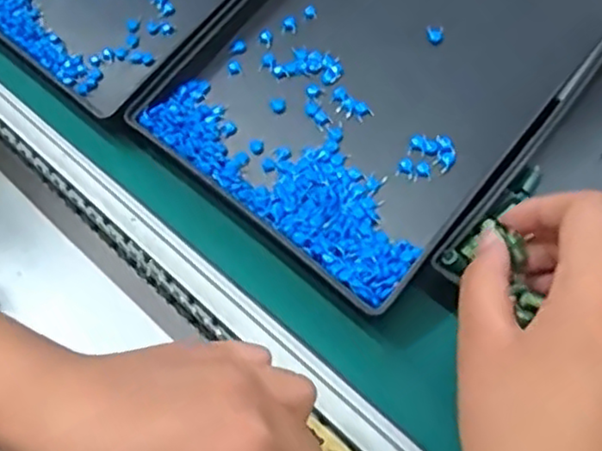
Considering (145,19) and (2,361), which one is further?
(145,19)

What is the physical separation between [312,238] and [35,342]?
152 millimetres

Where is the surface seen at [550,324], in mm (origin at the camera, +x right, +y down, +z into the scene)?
(81, 32, 235)

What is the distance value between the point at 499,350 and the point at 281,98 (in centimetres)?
22.2

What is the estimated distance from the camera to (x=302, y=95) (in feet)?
1.334

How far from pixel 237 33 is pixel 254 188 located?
0.112m

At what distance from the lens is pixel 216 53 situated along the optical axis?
1.394 feet

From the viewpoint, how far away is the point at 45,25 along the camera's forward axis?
0.459m

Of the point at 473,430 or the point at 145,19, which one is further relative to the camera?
the point at 145,19

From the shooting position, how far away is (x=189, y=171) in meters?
0.385

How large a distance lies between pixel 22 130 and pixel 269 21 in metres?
0.177

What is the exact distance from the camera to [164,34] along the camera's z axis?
17.25 inches

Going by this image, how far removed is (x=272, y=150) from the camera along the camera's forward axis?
0.398m

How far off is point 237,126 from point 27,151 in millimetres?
145

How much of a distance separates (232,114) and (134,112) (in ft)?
0.195

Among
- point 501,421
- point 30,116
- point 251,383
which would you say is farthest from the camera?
point 30,116

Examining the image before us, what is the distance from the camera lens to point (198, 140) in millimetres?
403

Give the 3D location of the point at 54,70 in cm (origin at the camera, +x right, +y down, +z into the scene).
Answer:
(-16.6, -10.5, 43.8)

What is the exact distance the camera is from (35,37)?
449 millimetres

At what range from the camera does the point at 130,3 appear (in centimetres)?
45.1

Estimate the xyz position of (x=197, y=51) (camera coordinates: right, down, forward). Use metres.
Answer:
(-0.066, -0.110, 0.416)

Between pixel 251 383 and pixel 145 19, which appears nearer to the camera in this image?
pixel 251 383

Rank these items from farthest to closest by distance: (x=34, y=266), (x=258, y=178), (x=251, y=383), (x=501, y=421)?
(x=34, y=266) → (x=258, y=178) → (x=251, y=383) → (x=501, y=421)
